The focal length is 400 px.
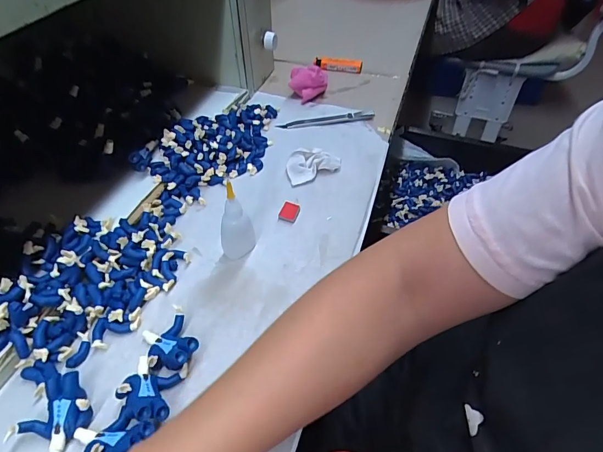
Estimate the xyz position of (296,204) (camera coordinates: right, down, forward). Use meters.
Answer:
(-0.006, -0.023, 0.442)

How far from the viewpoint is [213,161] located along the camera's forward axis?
48.0 cm

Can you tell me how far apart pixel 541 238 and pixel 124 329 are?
0.318 meters

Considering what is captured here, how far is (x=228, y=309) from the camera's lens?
1.190 feet

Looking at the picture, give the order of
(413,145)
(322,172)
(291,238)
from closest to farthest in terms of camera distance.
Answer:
(291,238) < (322,172) < (413,145)

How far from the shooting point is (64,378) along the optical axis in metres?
0.293

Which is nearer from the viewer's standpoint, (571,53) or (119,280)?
(119,280)

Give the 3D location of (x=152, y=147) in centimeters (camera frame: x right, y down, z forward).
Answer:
(-18.1, -9.6, 48.8)

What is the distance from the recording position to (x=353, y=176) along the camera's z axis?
18.76 inches

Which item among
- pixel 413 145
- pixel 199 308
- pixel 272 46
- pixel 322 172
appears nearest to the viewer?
pixel 199 308

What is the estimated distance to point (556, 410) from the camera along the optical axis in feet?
0.687

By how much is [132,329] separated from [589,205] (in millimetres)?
338

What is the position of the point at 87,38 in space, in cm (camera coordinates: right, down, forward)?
(-30.7, -26.9, 57.5)

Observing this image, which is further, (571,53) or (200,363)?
(571,53)

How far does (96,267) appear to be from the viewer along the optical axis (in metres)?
0.365

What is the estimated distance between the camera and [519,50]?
113.5 cm

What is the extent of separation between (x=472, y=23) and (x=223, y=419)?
1.191 metres

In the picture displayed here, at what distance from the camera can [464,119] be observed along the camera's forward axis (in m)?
1.346

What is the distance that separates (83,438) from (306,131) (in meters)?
0.417

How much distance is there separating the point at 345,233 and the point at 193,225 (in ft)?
0.533

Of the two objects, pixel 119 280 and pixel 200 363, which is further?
pixel 119 280

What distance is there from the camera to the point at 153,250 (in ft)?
1.248

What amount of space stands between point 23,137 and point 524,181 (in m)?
0.487
